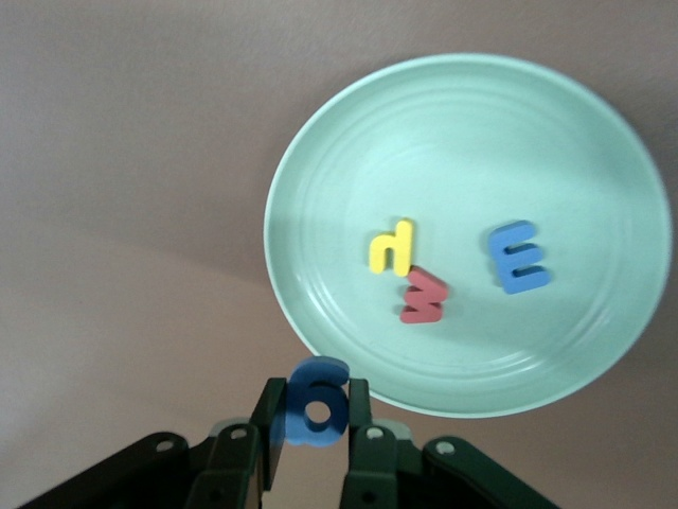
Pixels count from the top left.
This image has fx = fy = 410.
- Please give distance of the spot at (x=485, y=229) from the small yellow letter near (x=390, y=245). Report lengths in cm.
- roughly 5.2 centimetres
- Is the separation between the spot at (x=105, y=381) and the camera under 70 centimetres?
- yes
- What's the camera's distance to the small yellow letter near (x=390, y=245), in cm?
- It's 22.9 centimetres away.
